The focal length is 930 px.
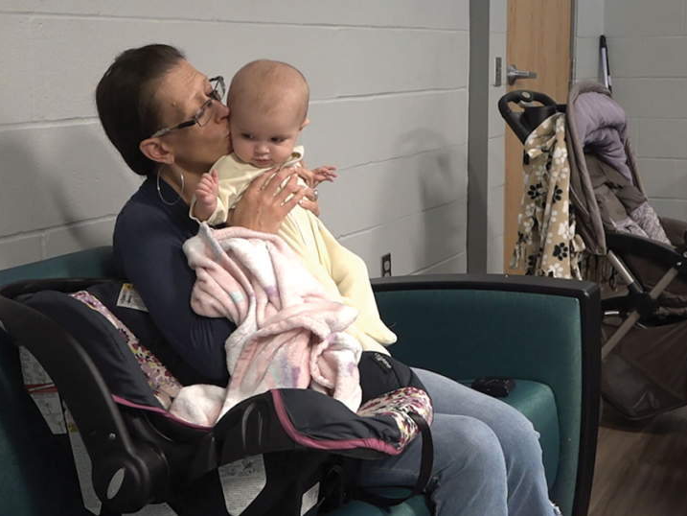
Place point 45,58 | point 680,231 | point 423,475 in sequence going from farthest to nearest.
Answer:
point 680,231 → point 45,58 → point 423,475

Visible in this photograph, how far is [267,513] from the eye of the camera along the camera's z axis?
128cm

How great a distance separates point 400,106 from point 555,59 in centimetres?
160

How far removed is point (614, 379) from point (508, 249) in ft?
4.05

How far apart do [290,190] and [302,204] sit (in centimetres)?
6

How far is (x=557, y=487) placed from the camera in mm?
1967

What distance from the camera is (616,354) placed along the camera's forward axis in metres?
2.83

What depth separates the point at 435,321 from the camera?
2.08 metres

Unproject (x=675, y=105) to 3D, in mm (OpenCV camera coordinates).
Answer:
(1772, -810, 4916)

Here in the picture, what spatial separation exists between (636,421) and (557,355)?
1.20 meters

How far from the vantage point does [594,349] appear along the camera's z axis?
6.51 ft

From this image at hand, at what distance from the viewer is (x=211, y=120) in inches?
61.2

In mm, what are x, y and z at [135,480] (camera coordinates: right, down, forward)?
(-261, 280, 1186)

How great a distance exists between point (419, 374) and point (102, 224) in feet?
2.31

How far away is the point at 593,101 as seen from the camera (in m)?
2.91

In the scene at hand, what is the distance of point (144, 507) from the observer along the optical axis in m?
1.30

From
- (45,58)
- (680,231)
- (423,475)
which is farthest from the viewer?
(680,231)

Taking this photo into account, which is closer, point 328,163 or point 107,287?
point 107,287

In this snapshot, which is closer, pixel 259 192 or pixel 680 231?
pixel 259 192

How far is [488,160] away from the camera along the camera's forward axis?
3544 millimetres

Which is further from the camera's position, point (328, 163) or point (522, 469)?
point (328, 163)

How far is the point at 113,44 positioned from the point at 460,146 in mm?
1816

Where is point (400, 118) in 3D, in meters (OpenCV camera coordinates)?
(0.19, -0.45, 3.01)
